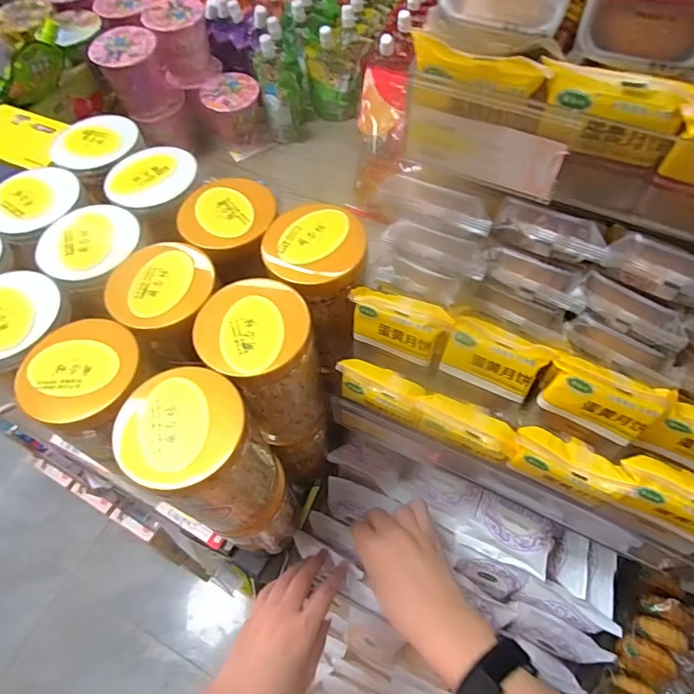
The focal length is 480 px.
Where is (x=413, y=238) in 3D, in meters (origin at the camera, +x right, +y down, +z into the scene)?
(0.049, -0.080, 0.356)

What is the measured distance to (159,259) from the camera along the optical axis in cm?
37.7

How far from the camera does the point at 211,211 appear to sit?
400mm

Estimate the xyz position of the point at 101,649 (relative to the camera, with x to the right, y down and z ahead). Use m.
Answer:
(-0.642, 0.789, 1.258)

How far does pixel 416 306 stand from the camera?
358mm

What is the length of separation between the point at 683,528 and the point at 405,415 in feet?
0.643

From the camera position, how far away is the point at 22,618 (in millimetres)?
1307

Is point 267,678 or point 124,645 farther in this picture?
point 124,645

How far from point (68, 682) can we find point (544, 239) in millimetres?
1531

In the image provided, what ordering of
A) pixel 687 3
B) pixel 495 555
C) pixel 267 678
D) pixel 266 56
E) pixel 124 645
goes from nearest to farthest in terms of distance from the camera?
pixel 687 3
pixel 267 678
pixel 495 555
pixel 266 56
pixel 124 645

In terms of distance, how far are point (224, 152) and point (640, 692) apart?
91.6 cm

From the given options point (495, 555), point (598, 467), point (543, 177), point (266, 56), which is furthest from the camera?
point (266, 56)

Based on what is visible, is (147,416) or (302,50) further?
(302,50)

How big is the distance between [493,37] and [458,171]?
8.1 centimetres

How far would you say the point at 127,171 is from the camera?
1.397 ft

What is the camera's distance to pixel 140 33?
71.9 cm

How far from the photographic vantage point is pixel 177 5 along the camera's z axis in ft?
2.467

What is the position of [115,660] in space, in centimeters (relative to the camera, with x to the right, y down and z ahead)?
(-60.4, 81.8, 125.7)

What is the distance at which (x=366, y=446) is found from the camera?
0.509 m

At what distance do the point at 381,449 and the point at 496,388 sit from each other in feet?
0.605

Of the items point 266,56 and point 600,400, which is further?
point 266,56

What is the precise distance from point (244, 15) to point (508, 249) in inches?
29.51

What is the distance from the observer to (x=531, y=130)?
0.897 ft
